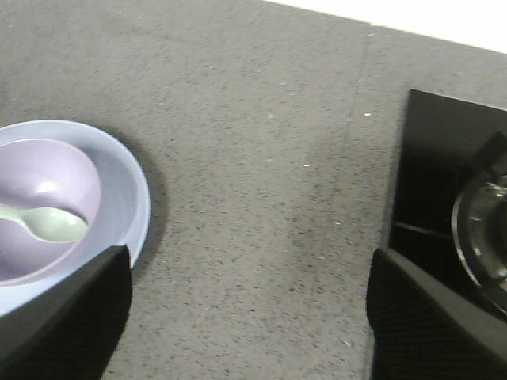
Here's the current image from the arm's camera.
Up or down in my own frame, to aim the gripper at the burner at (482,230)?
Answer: Down.
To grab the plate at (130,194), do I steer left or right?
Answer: Left.
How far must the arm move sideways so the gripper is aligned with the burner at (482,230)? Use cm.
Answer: Right: 22.3 cm.
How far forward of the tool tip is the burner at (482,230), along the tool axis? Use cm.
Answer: Approx. 23.8 cm.
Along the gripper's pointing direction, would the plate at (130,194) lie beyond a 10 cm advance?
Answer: Yep.
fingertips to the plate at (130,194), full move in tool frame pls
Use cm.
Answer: Left: 12.1 cm, then down: 8.4 cm, then forward: 25.9 cm.
